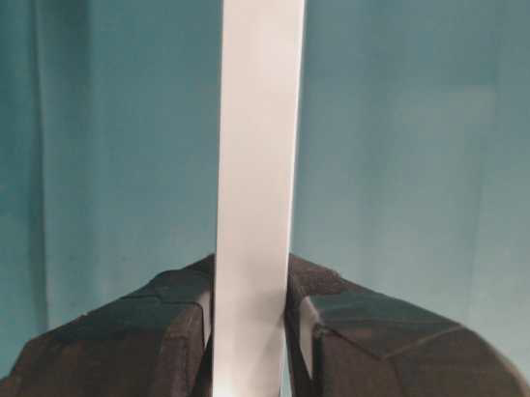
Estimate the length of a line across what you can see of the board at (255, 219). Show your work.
True span ~ 1.4 cm
Endpoints: (218, 218), (291, 221)
Span in the image = sqrt((291 - 218)**2 + (221 - 218)**2) = 73 px
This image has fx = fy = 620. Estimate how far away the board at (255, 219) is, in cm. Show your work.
Distance from the camera = focal length * true span / span in the image = 620 * 1.4 / 73 = 11.9 cm
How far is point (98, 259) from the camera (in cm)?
47.5
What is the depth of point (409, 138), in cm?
45.7
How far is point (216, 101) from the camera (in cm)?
45.0
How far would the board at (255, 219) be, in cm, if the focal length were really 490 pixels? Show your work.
Distance from the camera = focal length * true span / span in the image = 490 * 1.4 / 73 = 9.4 cm
